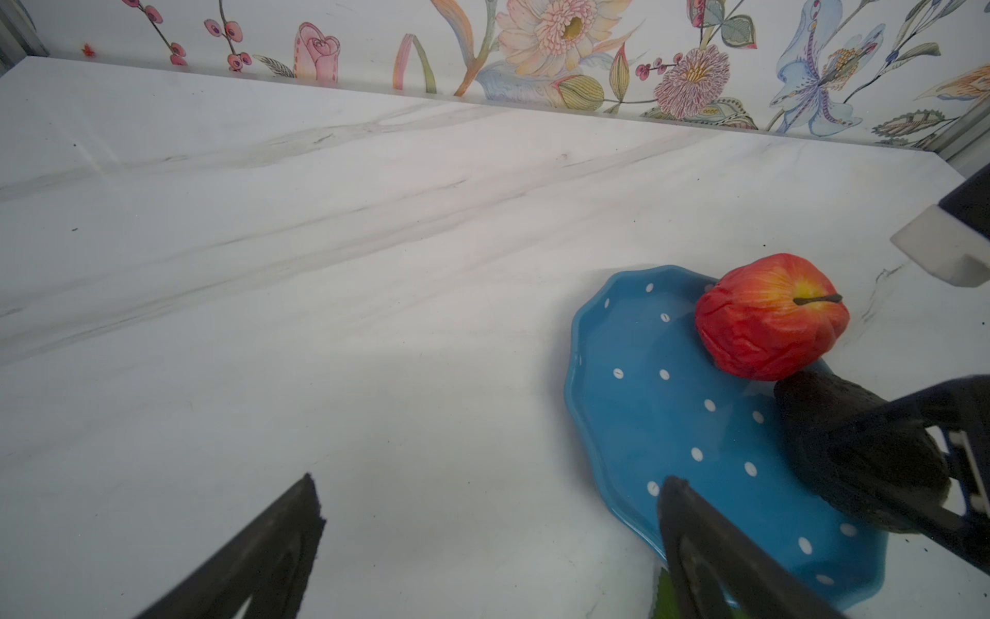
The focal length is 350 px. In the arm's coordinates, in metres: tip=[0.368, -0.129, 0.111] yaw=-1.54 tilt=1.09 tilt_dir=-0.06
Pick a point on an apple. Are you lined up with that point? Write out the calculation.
Apple: at (771, 316)
Spot straight below the gripper: (458, 527)
Offset right in the picture ≈ 0.163 m
Offset up in the picture ≈ 0.089 m
Picture right, in the arm's axes = (cos(yaw), sin(yaw)) = (cos(-1.54), sin(-1.54)) = (0.031, -1.000)
Picture up, in the arm's axes = (-sin(yaw), cos(yaw)) = (1.000, 0.031)
Move = offset right × picture right + offset up × picture up = 0.163 × (0.031, -1.000) + 0.089 × (1.000, 0.031) = (0.094, -0.160) m
New position = tip + move = (0.368, -0.129) + (0.094, -0.160) = (0.462, -0.289) m
Distance to move = √(0.094² + (-0.160)²) = 0.186 m
Lined up (within 0.02 m)? 0.186 ≥ 0.02, so no
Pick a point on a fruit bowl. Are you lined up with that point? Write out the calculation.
Fruit bowl: at (665, 416)
Spot straight below the gripper: (458, 527)
Offset right in the picture ≈ 0.125 m
Offset up in the picture ≈ 0.054 m
Picture right, in the arm's axes = (cos(yaw), sin(yaw)) = (cos(-1.54), sin(-1.54)) = (0.031, -1.000)
Picture up, in the arm's axes = (-sin(yaw), cos(yaw)) = (1.000, 0.031)
Move = offset right × picture right + offset up × picture up = 0.125 × (0.031, -1.000) + 0.054 × (1.000, 0.031) = (0.058, -0.123) m
New position = tip + move = (0.368, -0.129) + (0.058, -0.123) = (0.426, -0.252) m
Distance to move = √(0.058² + (-0.123)²) = 0.136 m
Lined up (within 0.02 m)? 0.136 ≥ 0.02, so no
